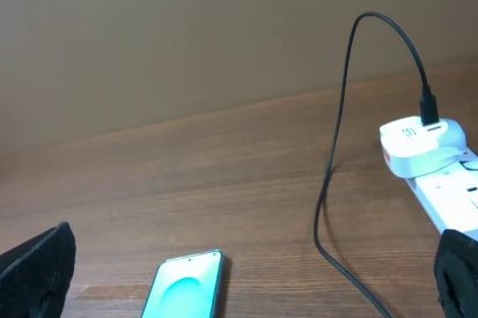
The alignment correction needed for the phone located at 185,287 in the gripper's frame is 6 centimetres left and 21 centimetres down.
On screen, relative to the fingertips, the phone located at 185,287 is lower.
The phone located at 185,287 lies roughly 27 centimetres from the fingertips.
